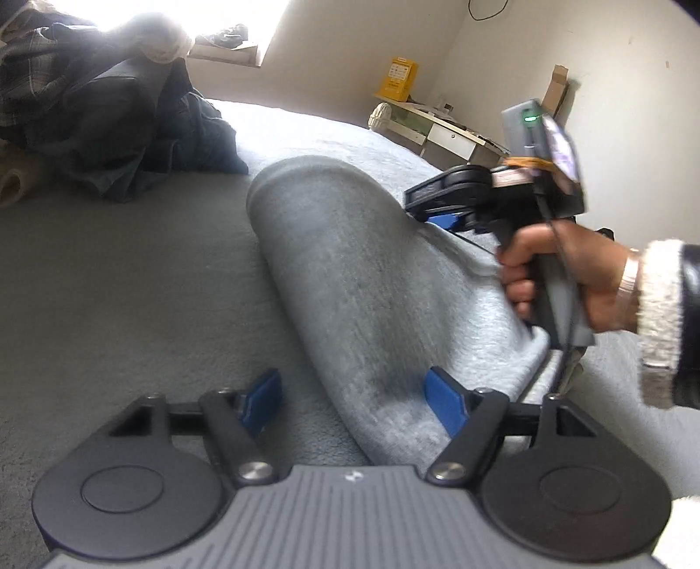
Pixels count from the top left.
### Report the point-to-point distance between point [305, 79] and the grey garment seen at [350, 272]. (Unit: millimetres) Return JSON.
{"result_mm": 1898}

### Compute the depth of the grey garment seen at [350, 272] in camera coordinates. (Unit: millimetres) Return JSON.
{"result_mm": 167}

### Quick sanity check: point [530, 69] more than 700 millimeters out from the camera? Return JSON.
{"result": true}

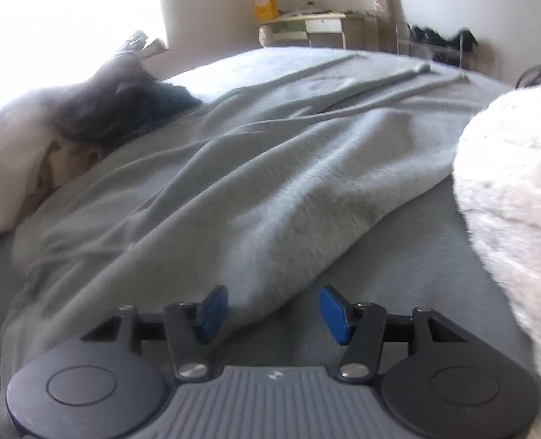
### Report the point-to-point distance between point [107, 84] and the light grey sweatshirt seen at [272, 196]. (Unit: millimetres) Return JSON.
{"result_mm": 408}

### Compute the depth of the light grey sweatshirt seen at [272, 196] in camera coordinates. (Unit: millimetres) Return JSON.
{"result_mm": 213}

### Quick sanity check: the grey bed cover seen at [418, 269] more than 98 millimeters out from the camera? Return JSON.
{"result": true}

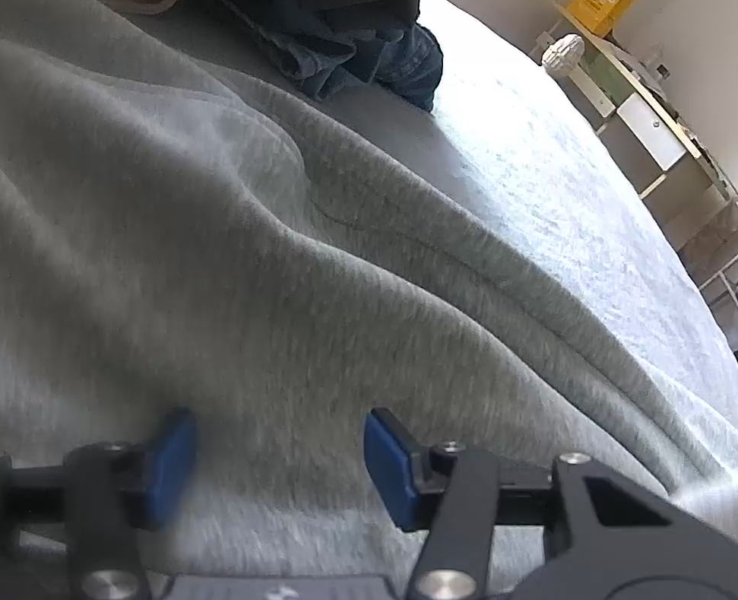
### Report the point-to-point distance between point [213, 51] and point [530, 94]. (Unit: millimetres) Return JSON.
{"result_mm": 714}

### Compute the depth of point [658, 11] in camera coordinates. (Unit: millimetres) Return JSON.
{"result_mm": 2067}

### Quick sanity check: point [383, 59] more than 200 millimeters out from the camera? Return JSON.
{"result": true}

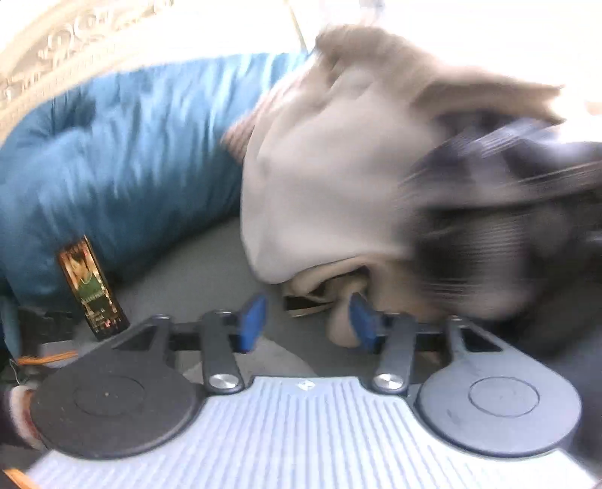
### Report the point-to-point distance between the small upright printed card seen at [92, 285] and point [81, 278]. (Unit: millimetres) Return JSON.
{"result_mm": 20}

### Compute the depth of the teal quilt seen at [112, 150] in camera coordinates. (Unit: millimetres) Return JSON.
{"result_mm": 378}

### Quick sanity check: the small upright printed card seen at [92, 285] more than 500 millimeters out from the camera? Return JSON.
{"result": false}

